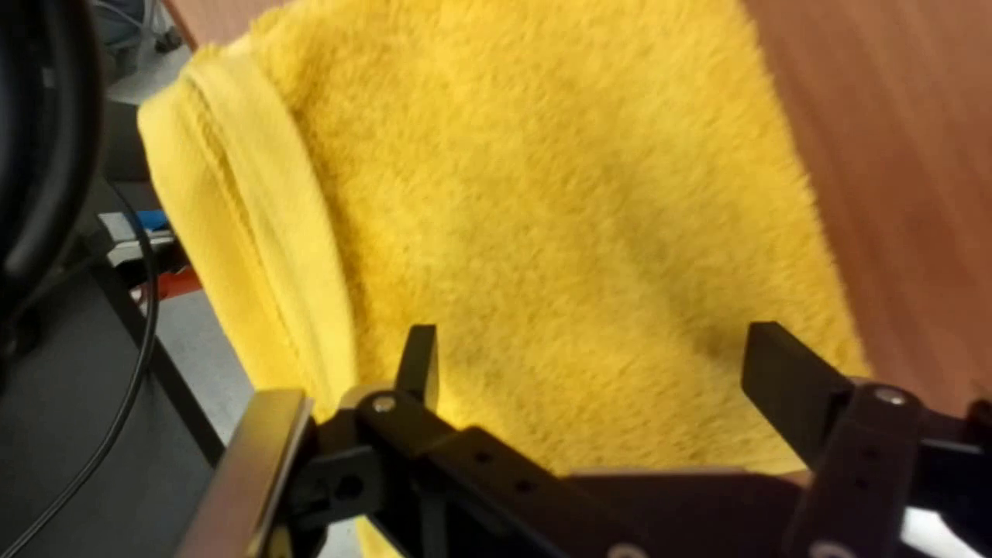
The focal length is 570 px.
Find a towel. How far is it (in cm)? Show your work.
Location: (542, 194)
Endpoints: (180, 237), (824, 237)
Span in the image = 824 − 180 = 644 px
Actual span ≈ 19.4 cm
Distance = focal length × actual span ÷ span in the image = 570 × 19.4 ÷ 644 = 17.2 cm
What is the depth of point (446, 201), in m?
0.178
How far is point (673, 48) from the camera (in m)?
0.173
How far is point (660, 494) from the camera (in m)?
0.091
